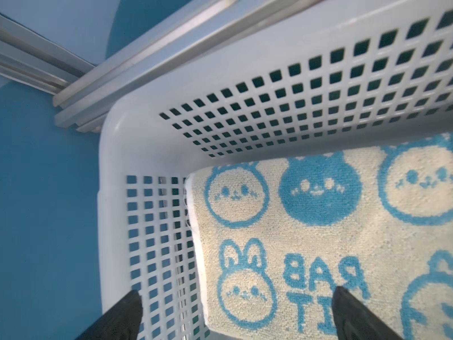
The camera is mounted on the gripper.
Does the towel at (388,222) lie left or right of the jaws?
Right.
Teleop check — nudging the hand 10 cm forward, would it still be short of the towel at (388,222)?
No.
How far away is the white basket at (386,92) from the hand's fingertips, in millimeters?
150 mm.
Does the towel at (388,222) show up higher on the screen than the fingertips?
Yes.
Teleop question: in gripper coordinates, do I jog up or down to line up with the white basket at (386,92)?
Up.
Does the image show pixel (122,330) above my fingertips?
No.
